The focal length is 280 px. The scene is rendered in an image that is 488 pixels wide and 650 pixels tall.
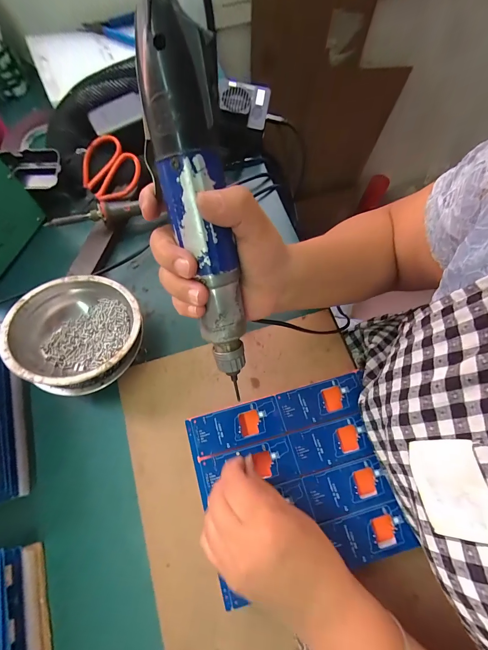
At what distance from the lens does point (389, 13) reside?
51.0 cm

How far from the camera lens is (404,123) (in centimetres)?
74.6

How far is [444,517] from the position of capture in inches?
6.97

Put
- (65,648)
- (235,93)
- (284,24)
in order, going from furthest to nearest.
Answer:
(284,24) → (235,93) → (65,648)

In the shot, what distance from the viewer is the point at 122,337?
0.304 metres

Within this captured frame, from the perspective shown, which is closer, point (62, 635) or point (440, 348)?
point (440, 348)

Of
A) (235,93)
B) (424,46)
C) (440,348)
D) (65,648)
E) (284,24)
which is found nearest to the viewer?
(440,348)

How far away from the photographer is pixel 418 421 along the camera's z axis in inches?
7.85

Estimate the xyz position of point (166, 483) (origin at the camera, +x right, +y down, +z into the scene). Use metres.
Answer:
(-0.082, 0.168, 0.281)

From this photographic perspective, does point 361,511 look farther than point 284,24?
No

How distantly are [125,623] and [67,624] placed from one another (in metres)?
0.051

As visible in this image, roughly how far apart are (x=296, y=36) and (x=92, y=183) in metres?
0.432

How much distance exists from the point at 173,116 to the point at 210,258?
77mm

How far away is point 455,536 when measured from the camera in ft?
0.562

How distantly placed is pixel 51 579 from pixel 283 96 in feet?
3.046

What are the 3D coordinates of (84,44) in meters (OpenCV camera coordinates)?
(-0.253, -0.437, 0.472)

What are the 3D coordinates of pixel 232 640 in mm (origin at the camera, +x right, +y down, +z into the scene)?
(-10, 277, 227)

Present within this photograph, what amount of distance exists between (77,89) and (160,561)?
0.587 m

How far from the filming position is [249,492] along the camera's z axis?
0.193 meters

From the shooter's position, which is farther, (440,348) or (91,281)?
(91,281)

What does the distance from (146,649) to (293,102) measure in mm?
983

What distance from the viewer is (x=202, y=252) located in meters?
0.185

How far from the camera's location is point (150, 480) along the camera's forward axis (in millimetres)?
278
